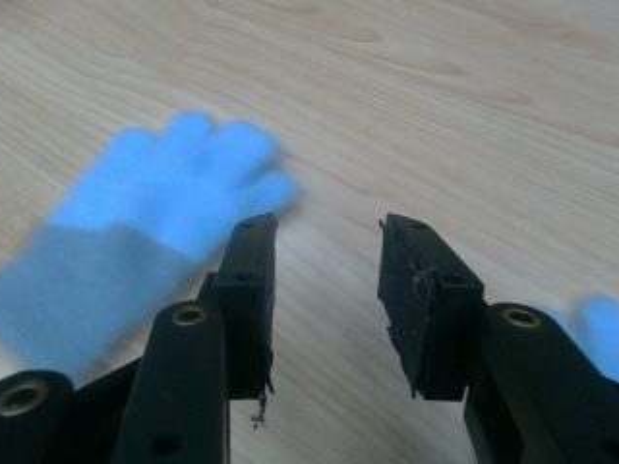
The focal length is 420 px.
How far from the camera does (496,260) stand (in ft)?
0.564

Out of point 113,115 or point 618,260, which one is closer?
point 618,260

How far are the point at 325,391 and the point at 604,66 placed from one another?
0.725 feet

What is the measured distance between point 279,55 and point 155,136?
0.269 feet

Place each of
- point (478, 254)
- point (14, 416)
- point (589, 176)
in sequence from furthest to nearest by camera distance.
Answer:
1. point (589, 176)
2. point (478, 254)
3. point (14, 416)

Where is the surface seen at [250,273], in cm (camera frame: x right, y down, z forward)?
(-1.1, 0.8, 7.7)

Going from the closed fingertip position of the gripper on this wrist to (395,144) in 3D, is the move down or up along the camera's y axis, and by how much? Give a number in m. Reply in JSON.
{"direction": "up", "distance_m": 0.050}

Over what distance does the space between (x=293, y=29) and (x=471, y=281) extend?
0.204 metres

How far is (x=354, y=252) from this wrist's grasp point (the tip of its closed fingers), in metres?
0.060

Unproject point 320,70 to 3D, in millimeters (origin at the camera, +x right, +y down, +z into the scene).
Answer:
(5, -85, 220)

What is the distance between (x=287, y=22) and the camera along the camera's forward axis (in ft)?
0.782

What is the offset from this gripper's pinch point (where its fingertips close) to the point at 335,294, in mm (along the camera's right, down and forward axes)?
(7, 16, 50)

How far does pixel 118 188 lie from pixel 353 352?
11.4 cm

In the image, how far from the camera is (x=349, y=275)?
166mm

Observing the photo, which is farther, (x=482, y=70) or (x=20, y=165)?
(x=482, y=70)

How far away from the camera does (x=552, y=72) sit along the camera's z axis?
224mm

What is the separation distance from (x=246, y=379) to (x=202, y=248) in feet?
0.289

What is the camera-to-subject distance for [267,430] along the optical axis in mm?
139

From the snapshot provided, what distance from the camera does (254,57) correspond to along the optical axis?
0.735ft

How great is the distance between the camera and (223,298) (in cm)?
7.4

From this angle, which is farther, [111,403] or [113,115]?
[113,115]

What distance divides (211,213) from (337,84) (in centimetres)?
10.1

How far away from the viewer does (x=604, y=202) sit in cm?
18.7

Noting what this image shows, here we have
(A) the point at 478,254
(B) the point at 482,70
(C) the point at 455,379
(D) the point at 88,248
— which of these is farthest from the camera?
(B) the point at 482,70

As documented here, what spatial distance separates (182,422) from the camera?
0.050 m

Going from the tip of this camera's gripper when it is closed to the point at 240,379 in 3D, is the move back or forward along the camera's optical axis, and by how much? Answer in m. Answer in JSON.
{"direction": "back", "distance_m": 0.035}

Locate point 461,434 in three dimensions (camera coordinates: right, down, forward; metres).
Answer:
(0.050, 0.067, 0.141)
